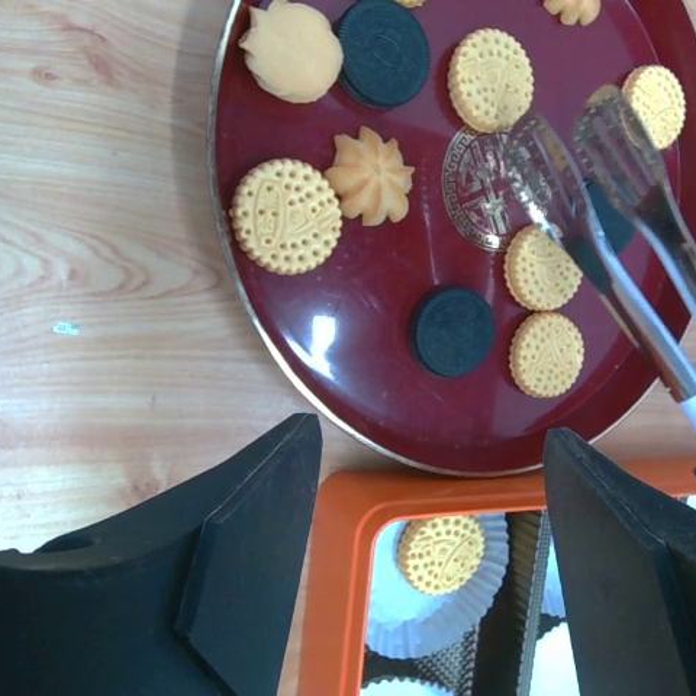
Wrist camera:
Query: Seen from the camera, which direction should I sweep my arm to get from the gold emblem over to the cookies: right or left? Answer in JSON.
Result: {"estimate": "left"}
Query: If you traced a finger across the picture starting from its right side, would it hit the cookies after the gold emblem? Answer in JSON.
Result: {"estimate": "yes"}
